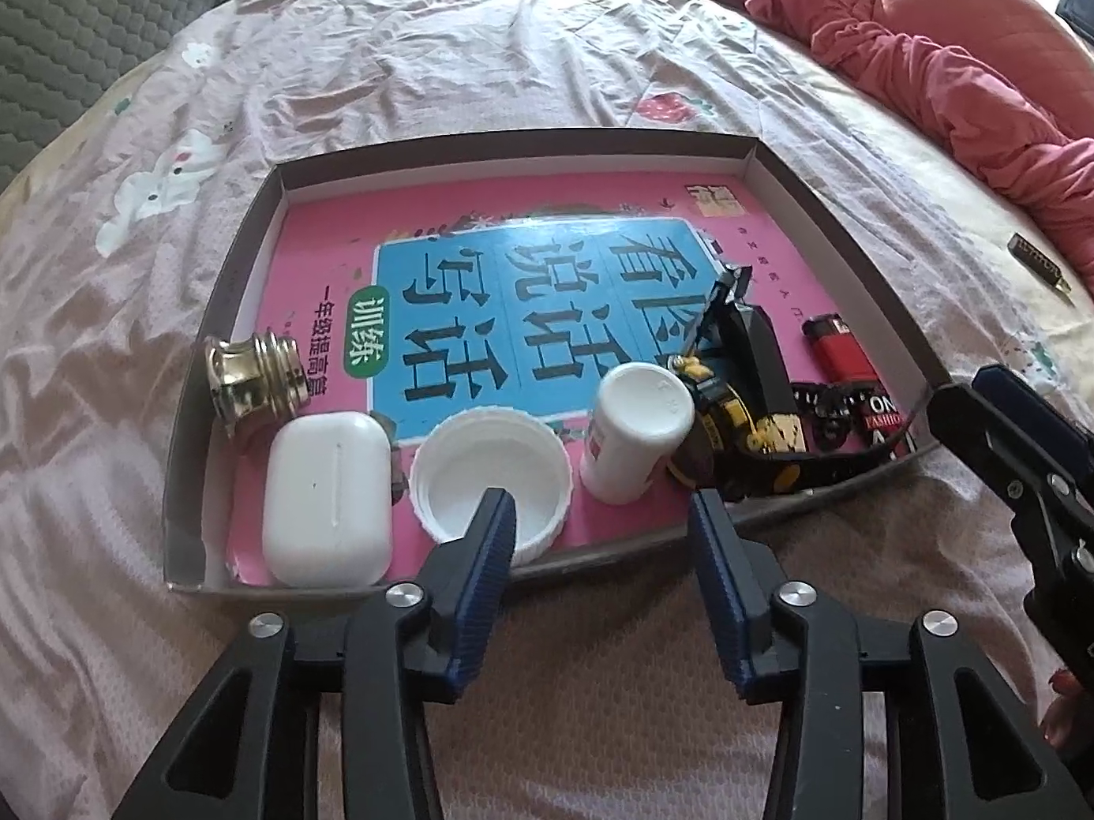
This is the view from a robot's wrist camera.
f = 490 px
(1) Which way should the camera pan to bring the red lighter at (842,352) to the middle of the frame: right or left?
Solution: Right.
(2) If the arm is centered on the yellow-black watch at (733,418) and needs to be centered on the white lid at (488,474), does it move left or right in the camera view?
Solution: Left.
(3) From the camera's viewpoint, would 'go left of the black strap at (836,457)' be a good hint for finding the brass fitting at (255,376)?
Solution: Yes.
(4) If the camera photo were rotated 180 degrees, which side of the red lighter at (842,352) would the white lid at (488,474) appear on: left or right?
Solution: Right.
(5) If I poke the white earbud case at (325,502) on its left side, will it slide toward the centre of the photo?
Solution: Yes.
